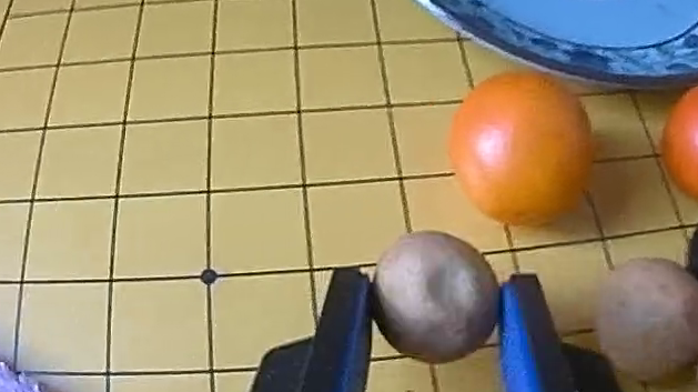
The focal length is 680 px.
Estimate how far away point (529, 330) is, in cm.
9.9
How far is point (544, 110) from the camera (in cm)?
14.4
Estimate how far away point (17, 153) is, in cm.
15.4
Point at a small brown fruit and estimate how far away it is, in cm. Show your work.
Pixel: (435, 295)
Edges: (430, 232), (445, 362)
Apparent size = sqrt((445 - 430)**2 + (362 - 232)**2) = 131 px
Real size ~ 2.2 cm
Depth = focal length * real size / apparent size = 680 * 2.2 / 131 = 11.4 cm
